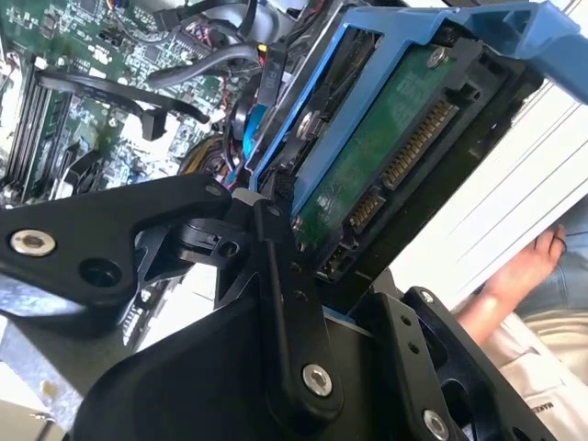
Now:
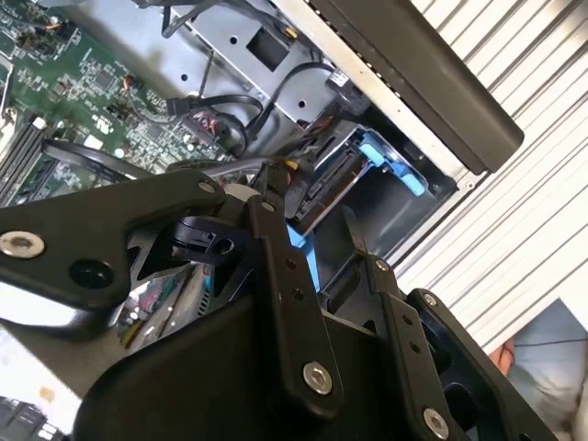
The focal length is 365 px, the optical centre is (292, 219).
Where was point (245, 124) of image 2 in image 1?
[238, 26]
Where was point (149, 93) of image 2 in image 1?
[136, 10]
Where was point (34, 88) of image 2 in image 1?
[26, 27]
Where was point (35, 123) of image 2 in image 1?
[36, 64]
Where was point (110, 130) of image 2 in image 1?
[109, 59]
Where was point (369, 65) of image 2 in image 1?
out of view
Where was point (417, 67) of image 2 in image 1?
out of view
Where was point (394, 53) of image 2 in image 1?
out of view
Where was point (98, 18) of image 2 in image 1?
out of view
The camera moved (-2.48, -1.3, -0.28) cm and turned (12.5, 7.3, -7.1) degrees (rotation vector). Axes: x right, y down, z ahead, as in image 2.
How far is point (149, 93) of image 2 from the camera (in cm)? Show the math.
Match in image 1: (136, 10)
Lens distortion: small
Corrected for the turn = (136, 10) rotated by (-12.5, -7.3, 7.1) degrees = (119, 78)
Disparity in x = 119 - 149 = -30 px
Pixels from centre = 119 - 292 = -173 px
Depth = (focal length * move right - pixels from centre * move ahead) / disparity = (365 * (-2.48) - (-173) * (-0.28)) / (-30) = (-905.2 - 48.44) / (-30) = -953.64 / (-30) = 31.8 cm
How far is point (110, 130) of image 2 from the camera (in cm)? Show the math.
Match in image 1: (109, 59)
Lens distortion: small
Corrected for the turn = (109, 59) rotated by (-12.5, -7.3, 7.1) degrees = (81, 116)
Disparity in x = 81 - 110 = -29 px
Pixels from centre = 81 - 292 = -211 px
Depth = (focal length * move right - pixels from centre * move ahead) / disparity = (365 * (-2.48) - (-211) * (-0.28)) / (-29) = (-905.2 - 59.08) / (-29) = -964.28 / (-29) = 33.3 cm
